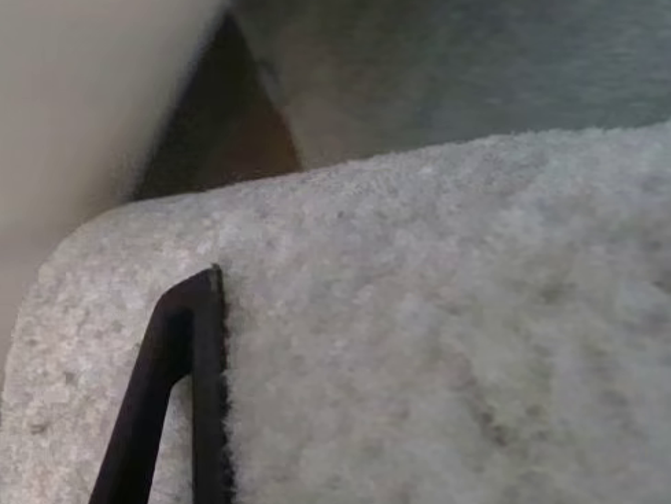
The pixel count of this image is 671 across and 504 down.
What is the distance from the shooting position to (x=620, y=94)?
0.33 metres

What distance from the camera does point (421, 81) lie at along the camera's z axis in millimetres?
401

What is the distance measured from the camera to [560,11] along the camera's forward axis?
1.126 ft

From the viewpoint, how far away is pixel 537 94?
355 mm

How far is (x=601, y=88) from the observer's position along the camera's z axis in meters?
0.33

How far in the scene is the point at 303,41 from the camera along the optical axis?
18.21 inches

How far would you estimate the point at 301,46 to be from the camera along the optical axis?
46.5cm

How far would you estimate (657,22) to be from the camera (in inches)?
12.38

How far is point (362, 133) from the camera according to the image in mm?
436
